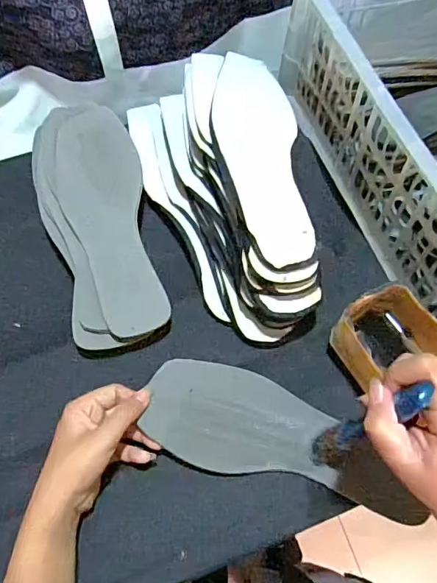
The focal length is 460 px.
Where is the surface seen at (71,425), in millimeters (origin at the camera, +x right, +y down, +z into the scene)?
(-114, 105, 355)

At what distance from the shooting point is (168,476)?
38.2 centimetres

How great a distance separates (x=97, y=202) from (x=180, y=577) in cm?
33.8

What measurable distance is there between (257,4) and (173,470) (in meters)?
0.64

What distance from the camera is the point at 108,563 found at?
0.35m

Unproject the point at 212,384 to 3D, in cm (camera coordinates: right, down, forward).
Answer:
(-0.5, 8.1, 39.9)

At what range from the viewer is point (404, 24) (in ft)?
1.70

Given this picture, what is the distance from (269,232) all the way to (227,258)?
60 millimetres

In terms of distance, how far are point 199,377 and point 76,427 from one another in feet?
0.35

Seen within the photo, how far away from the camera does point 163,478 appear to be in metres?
0.38

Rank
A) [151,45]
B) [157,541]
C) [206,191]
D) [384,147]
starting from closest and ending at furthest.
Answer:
[157,541] → [384,147] → [206,191] → [151,45]

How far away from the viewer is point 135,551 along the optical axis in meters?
0.36

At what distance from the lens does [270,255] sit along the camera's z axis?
383 millimetres

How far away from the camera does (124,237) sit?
1.456 ft

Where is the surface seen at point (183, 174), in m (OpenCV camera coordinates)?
(-0.037, -0.122, 0.478)

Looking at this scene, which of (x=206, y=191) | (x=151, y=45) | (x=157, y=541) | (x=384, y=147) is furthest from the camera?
(x=151, y=45)

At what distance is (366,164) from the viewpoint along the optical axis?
1.474 ft

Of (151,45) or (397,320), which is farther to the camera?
(151,45)

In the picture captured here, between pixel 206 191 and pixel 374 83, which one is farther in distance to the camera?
pixel 206 191

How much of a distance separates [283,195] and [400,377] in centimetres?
21.5

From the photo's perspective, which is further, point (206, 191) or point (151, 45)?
point (151, 45)

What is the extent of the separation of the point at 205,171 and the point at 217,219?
0.05 m

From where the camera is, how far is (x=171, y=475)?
1.253 ft
